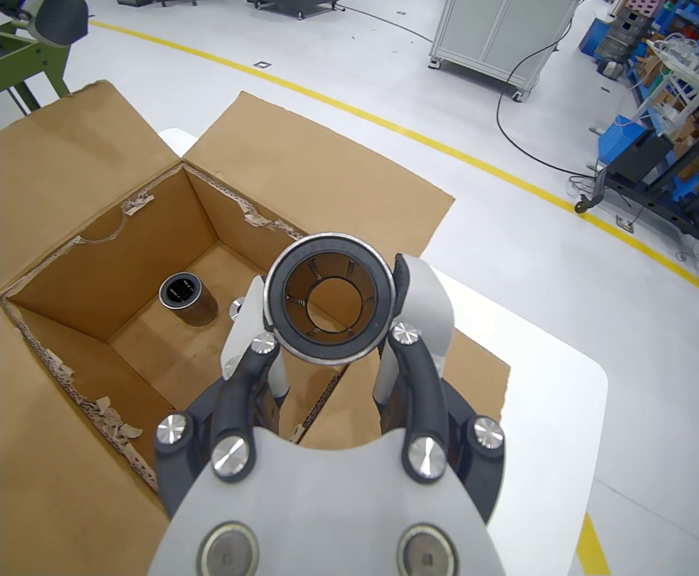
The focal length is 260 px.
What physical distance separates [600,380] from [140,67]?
10.369 ft

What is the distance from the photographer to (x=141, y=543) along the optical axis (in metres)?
0.14

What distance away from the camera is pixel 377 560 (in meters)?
0.04

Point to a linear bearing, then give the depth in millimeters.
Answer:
(295, 333), 95 millimeters

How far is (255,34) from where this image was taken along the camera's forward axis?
8.019 feet

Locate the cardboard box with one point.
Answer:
[52,163]

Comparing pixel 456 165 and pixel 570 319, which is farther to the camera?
pixel 456 165

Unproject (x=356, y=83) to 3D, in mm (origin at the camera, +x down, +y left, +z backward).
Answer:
(-1583, -150, -2068)

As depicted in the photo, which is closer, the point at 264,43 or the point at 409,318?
the point at 409,318

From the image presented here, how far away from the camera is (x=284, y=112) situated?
0.31 metres

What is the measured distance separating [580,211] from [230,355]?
2.09 metres

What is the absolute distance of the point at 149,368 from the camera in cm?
33.7

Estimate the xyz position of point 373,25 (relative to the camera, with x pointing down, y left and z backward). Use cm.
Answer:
(-295.0, -42.0, -287.3)

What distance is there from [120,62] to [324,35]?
190.1cm

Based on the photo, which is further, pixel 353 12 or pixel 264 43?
pixel 353 12

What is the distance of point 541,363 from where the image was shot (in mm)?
388

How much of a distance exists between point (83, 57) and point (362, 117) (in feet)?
8.37

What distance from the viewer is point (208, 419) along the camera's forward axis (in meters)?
0.07

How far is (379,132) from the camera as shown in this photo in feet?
5.68
